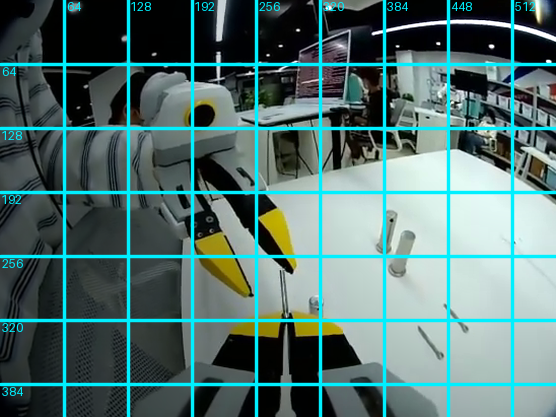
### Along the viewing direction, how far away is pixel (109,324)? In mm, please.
196 mm

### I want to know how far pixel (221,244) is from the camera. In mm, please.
137 mm

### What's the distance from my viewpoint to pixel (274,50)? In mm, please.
4158 mm

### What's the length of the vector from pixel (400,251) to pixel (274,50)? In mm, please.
5511 mm

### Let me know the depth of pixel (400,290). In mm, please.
229 mm

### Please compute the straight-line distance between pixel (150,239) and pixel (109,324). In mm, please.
173 mm

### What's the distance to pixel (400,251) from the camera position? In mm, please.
237 mm

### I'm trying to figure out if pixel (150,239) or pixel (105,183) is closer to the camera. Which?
pixel (105,183)

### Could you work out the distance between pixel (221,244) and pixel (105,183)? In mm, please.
212 mm

